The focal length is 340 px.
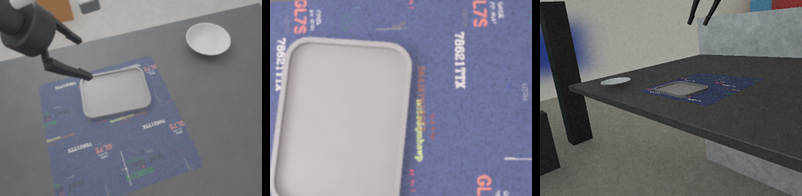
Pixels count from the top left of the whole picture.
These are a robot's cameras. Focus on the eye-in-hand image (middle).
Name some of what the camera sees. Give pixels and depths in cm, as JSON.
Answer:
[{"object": "tray", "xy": [341, 126], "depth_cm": 39.0}]

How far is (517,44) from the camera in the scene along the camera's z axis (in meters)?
0.409

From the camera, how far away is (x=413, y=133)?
1.286 feet

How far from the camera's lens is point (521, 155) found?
15.32 inches

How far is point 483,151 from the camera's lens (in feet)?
1.277
